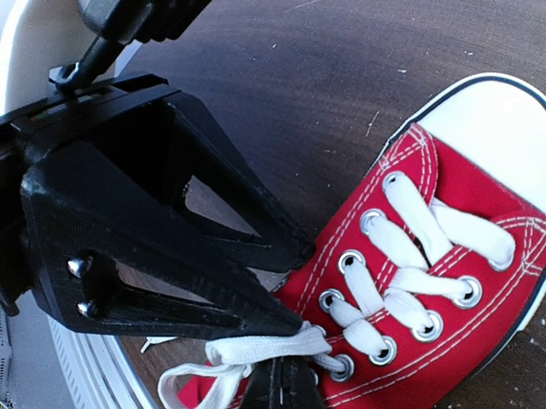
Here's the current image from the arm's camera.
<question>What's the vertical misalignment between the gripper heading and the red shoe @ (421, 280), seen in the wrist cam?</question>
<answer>In the wrist camera image, the vertical offset of the red shoe @ (421, 280) from the gripper's pointing line is 1.3 inches up.</answer>
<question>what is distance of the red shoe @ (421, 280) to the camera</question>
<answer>Seen from the camera, the red shoe @ (421, 280) lies at a depth of 3.2 inches.</answer>
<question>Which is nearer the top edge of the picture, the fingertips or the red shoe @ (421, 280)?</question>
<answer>The red shoe @ (421, 280) is nearer the top of the picture than the fingertips.</answer>
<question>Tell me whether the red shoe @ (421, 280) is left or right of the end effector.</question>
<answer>With respect to the fingers, the red shoe @ (421, 280) is located on the right.</answer>
